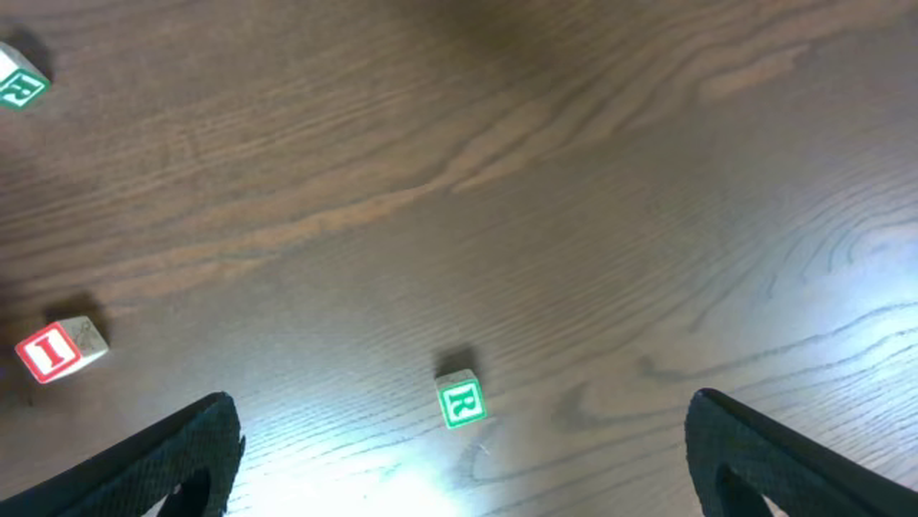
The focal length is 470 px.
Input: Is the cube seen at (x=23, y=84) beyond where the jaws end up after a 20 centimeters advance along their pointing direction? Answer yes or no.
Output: Yes.
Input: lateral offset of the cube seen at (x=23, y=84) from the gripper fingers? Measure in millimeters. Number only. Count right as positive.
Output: -290
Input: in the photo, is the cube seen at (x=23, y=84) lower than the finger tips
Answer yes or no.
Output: No.
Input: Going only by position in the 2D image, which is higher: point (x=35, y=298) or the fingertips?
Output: Point (x=35, y=298).
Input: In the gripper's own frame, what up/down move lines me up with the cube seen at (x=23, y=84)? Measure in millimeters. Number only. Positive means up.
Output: 48
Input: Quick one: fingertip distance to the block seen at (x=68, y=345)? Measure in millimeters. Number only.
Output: 325
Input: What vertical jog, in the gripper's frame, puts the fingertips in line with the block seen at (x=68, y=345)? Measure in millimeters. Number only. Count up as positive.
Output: -106
